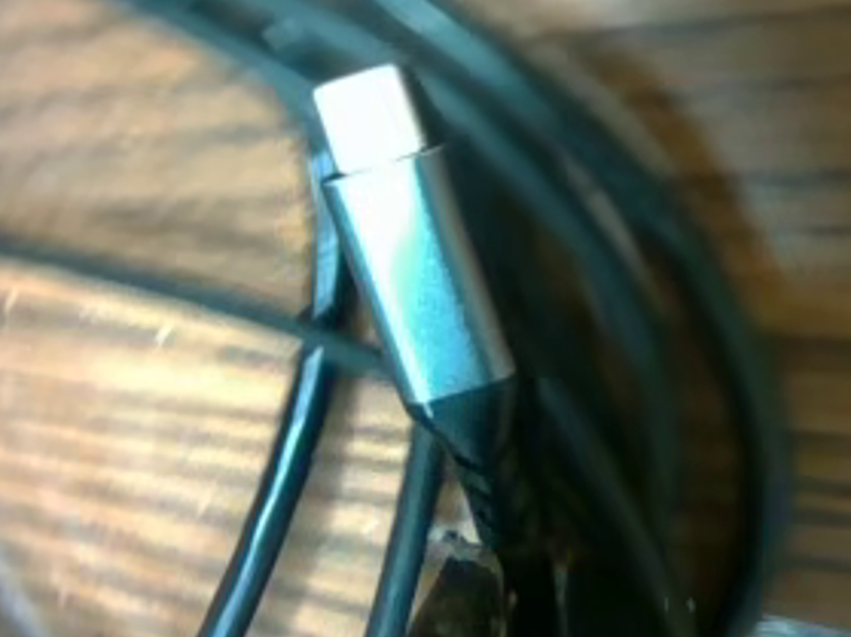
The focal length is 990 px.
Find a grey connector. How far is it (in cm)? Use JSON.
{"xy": [394, 208], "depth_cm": 8.1}
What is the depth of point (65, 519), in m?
0.128
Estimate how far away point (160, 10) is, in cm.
10.4
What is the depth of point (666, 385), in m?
0.095
